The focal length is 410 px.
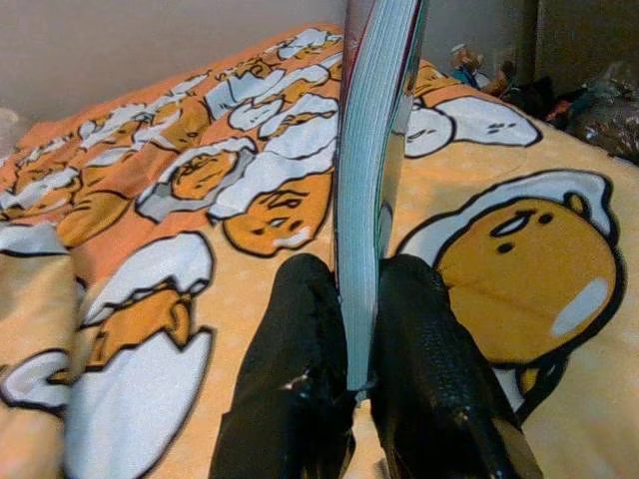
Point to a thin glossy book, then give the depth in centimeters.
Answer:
[375, 150], 7.4 centimeters

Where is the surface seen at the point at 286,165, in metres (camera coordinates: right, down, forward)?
(-0.040, -0.089, 0.512)

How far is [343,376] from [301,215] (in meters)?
0.36

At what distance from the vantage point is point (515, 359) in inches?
9.48

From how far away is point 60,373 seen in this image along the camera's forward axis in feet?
1.05

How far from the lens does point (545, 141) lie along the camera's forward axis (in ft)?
1.31

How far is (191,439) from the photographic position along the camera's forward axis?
0.27 meters

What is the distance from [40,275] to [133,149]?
416 millimetres

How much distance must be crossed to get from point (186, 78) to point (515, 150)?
97.4 cm

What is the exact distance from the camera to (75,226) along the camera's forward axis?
54.9cm

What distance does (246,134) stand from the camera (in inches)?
25.64

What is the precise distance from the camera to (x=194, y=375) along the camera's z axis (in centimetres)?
30.7

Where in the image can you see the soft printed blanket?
(180,249)

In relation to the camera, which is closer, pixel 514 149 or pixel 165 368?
pixel 165 368

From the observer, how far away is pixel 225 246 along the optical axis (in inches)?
16.35

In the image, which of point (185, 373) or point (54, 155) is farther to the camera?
point (54, 155)

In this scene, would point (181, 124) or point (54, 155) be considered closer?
point (181, 124)

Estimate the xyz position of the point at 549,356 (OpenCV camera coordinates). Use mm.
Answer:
(135, 70, 237)

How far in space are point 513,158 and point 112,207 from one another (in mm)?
515
